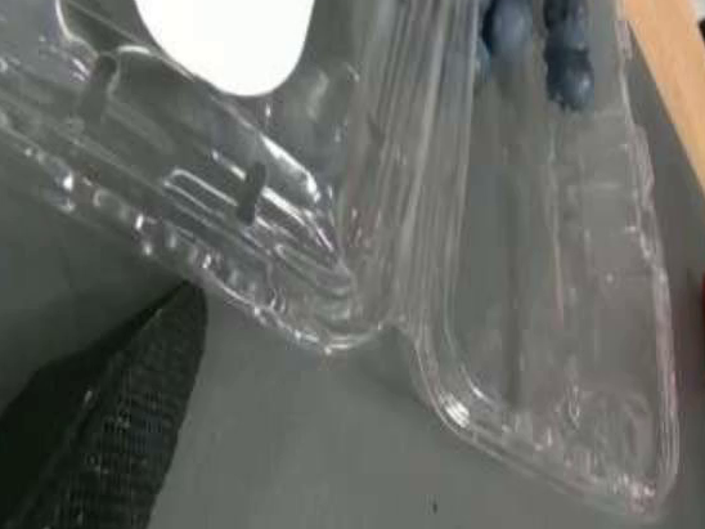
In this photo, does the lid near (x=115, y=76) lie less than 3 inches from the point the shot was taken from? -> no
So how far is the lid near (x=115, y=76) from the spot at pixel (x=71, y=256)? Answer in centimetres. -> 2.8 centimetres
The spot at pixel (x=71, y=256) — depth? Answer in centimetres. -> 10.9 centimetres
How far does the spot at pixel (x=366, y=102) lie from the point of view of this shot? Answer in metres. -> 0.172 metres
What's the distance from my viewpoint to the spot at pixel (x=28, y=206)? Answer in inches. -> 4.1 inches
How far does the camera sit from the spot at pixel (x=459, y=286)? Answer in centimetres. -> 18.8 centimetres
